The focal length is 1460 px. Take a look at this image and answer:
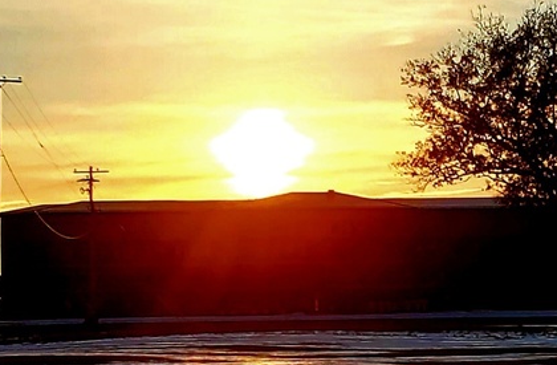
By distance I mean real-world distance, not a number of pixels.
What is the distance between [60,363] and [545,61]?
71.3 ft

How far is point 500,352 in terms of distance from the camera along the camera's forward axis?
2114 inches

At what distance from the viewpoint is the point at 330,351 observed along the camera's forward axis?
55.8 meters

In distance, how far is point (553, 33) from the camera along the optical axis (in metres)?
57.2

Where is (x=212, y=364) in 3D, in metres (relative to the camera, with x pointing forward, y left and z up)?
(48.19, 2.12, -5.93)

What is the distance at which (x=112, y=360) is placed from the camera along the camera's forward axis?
52.0 meters

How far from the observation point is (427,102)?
59050 mm

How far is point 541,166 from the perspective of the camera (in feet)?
183

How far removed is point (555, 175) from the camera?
2206 inches

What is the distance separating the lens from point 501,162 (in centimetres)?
5710

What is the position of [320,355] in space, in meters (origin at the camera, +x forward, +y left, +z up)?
(52.65, -1.51, -6.20)

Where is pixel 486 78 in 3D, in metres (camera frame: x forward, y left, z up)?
(57.52, -8.25, 4.12)

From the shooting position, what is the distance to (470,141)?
57562mm

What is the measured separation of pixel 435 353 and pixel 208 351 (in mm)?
9896

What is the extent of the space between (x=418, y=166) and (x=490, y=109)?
3760 millimetres
